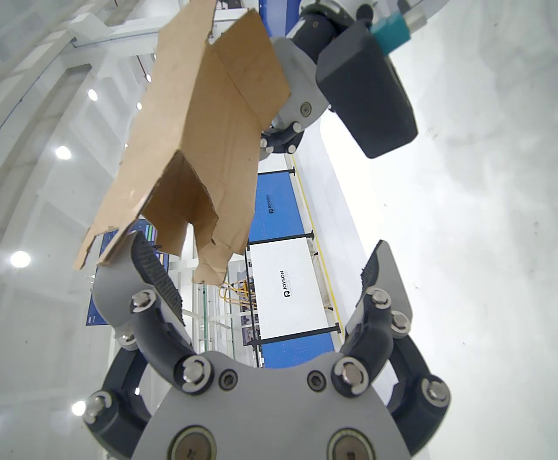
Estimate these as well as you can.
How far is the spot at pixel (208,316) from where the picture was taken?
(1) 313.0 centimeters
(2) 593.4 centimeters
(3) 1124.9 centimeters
(2)

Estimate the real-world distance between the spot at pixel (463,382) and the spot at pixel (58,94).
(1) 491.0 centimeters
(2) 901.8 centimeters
(2)

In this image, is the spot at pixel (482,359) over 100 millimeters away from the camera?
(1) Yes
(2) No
(1)

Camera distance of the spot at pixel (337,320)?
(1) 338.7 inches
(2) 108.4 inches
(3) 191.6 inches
(2)

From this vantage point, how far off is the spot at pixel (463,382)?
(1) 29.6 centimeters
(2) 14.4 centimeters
(1)

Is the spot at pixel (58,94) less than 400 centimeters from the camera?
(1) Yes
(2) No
(2)

